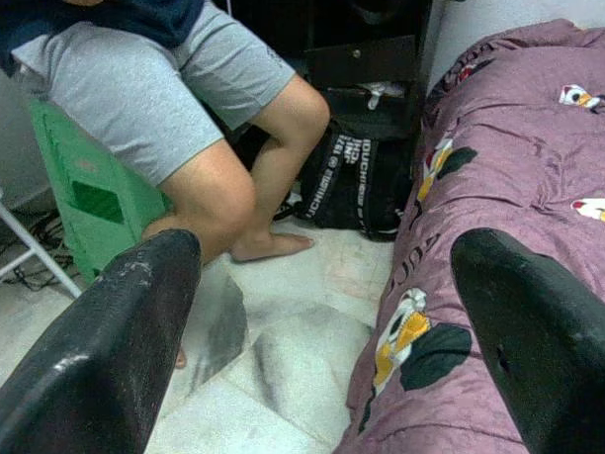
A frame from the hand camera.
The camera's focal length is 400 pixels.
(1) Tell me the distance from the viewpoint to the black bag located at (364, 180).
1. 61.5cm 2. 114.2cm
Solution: 2.
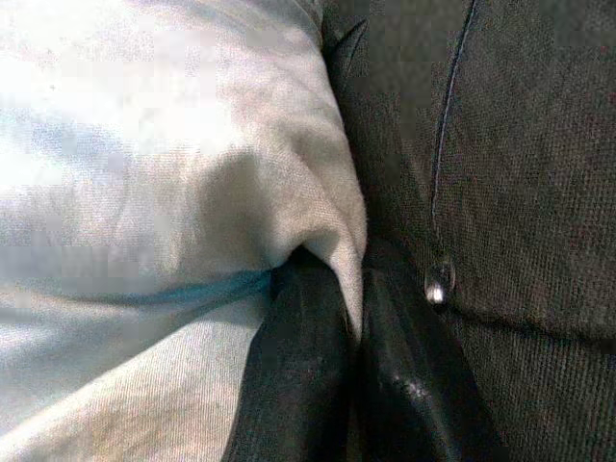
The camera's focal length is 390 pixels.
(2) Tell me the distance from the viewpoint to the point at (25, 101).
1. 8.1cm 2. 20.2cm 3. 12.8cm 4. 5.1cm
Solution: 1.
